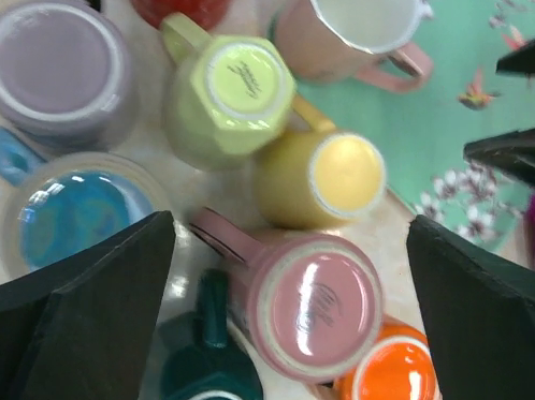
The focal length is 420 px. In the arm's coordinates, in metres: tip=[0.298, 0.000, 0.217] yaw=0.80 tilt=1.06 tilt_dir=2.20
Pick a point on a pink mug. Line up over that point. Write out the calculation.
Pink mug: pixel (306, 297)
Going straight down, the gripper lands at: (231, 233)
Error right in the picture ≈ 0.039 m
Error up in the picture ≈ -0.037 m
Picture right, in the arm's axes = (cos(yaw), sin(yaw)) = (cos(0.80), sin(0.80)) = (0.697, 0.717)
Picture up, in the arm's axes = (-sin(yaw), cos(yaw)) = (-0.717, 0.697)
Move = error right × picture right + error up × picture up = 0.039 × (0.697, 0.717) + (-0.037) × (-0.717, 0.697) = (0.054, 0.002) m
New position = tip + move = (0.298, 0.000) + (0.054, 0.002) = (0.352, 0.002) m
Distance to move = √(0.054² + 0.002²) = 0.054 m
Lined up already (within 0.02 m)? 0.054 ≥ 0.02, so no
